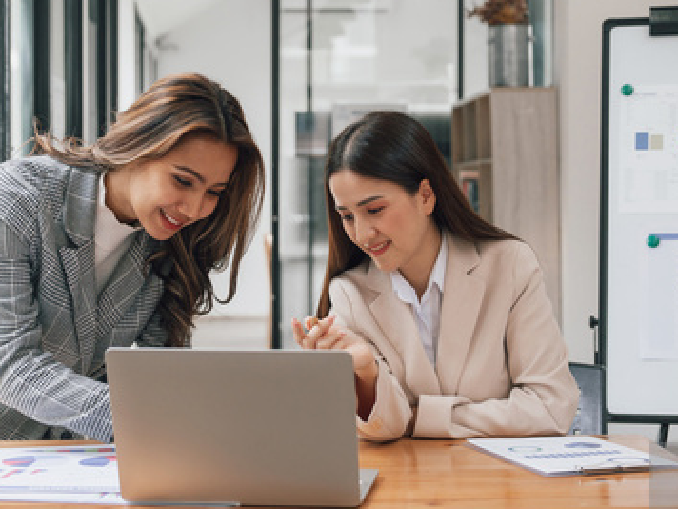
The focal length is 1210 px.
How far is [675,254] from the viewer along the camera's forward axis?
2831 millimetres

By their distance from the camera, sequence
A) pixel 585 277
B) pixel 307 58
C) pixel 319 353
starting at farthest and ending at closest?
pixel 307 58
pixel 585 277
pixel 319 353

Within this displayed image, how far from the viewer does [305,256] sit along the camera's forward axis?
24.5 feet

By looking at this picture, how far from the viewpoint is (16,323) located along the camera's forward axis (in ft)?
6.16

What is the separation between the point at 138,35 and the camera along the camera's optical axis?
767cm

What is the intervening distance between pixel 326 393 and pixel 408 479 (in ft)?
0.95

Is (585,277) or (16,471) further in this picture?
(585,277)

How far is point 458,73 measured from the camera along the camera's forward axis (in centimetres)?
730

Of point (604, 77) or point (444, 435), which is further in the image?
point (604, 77)

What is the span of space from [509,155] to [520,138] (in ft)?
0.32

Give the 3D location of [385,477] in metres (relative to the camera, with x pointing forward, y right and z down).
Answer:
(1.68, 0.06, 0.31)

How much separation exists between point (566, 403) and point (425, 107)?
5.36 metres

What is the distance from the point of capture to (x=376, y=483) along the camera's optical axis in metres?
1.65

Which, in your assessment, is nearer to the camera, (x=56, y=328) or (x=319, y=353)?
(x=319, y=353)

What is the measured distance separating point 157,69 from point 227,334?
7.18ft

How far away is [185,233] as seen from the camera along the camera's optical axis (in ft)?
6.95

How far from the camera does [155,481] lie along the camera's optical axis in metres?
1.52

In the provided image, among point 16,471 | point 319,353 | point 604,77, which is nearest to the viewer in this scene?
point 319,353

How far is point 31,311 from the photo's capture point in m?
1.91

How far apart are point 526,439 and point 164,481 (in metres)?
0.68

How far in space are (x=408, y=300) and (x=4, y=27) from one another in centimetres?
201

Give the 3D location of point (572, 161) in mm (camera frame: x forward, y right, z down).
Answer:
(5622, 1086, -434)

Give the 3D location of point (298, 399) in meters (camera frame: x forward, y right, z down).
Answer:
(1.45, -0.05, 0.17)
